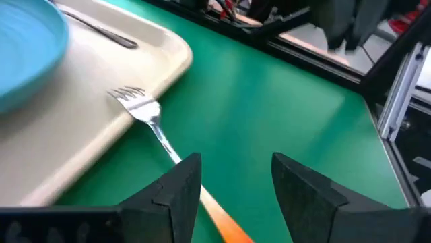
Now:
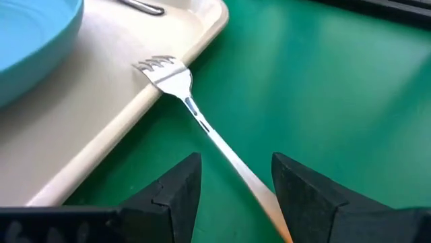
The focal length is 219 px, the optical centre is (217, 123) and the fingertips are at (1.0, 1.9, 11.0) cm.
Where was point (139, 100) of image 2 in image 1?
[117, 124]
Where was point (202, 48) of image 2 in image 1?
[169, 85]
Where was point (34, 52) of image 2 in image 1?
[28, 77]
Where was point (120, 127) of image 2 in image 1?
[101, 146]
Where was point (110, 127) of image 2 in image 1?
[92, 144]
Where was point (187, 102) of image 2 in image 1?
[155, 129]
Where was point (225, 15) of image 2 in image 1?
[190, 56]
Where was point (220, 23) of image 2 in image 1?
[186, 64]
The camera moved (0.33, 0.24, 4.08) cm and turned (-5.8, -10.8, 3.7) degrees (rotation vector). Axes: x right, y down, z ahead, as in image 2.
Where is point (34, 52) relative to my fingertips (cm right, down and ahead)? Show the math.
Same point in image 1: (28, 77)
Lens distortion: small
Without the rotation = (28, 77) rotated by (5.8, 10.8, -3.7) degrees = (85, 71)
Parallax in x = 85 - 34 = 51 px
Pixels from centre = 85 - 217 = -132 px
Depth = (focal length * move right - pixels from centre * move ahead) / parallax = (219 * 0.33 - (-132) * 4.08) / 51 = (72.27 - (-538.56)) / 51 = 610.83 / 51 = 12.0 cm
Right of the camera ≈ -10.2 cm
Down from the camera ≈ -3.9 cm
Offset = (right, down, depth) - fingertips = (-10.2, -3.9, 12.0) - (1.0, 1.9, 11.0) = (-11.2, -5.8, 1.0) cm
If I closed now, would that point be between the fingertips? no
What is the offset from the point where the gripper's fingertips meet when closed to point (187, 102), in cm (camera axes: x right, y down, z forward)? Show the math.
Same point in image 1: (155, 129)
Lens distortion: small, but the shift is too small to rely on once the turn is undone
Depth by eye ≈ 15.4 cm
Right of the camera = (x - centre x) * depth / focal length = (187 - 217) * 15.4 / 219 = -2.1 cm
Down from the camera = (y - centre y) * depth / focal length = (102 - 123) * 15.4 / 219 = -1.5 cm
Offset = (right, down, depth) - fingertips = (-2.1, -1.5, 15.4) - (1.0, 1.9, 11.0) = (-3.1, -3.4, 4.4) cm
If I closed now, would that point be between the fingertips? no
